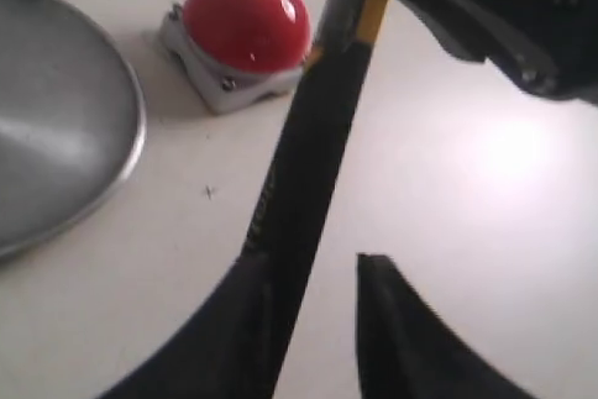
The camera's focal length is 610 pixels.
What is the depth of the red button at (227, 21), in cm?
41.5
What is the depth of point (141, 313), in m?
0.318
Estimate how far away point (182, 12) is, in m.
0.412
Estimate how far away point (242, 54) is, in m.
0.399
